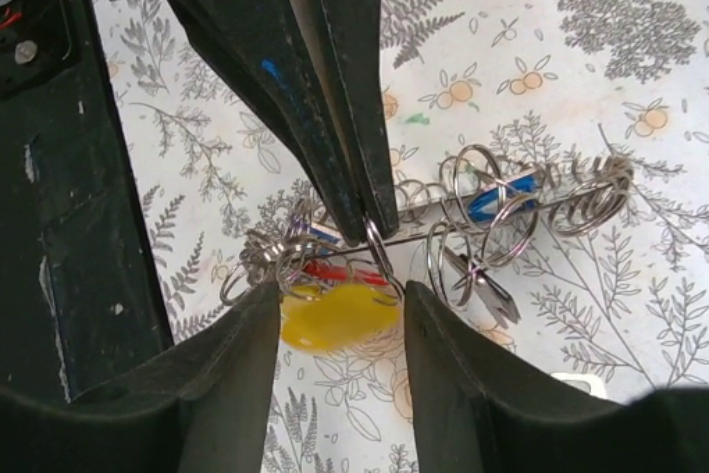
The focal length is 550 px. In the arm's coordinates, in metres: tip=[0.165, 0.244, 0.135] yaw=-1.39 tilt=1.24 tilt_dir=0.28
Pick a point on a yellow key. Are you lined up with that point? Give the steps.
Yellow key: pixel (349, 315)
Going straight down, the gripper lands at: (377, 321)
Error right in the picture ~ -0.010 m
Error up in the picture ~ 0.003 m
Picture right, in the arm's axes = (cos(yaw), sin(yaw)) = (cos(-1.39), sin(-1.39)) = (0.180, -0.984)
Picture up, in the arm's axes = (-sin(yaw), cos(yaw)) = (0.984, 0.180)
Move = error right * picture right + error up * picture up = -0.010 * (0.180, -0.984) + 0.003 * (0.984, 0.180) = (0.001, 0.010) m
Target = tip + move = (0.165, 0.244) + (0.001, 0.010) = (0.166, 0.254) m
Distance to move = sqrt(0.001**2 + 0.010**2) = 0.010 m
Lined up (within 0.02 m)? 0.010 < 0.02, so yes
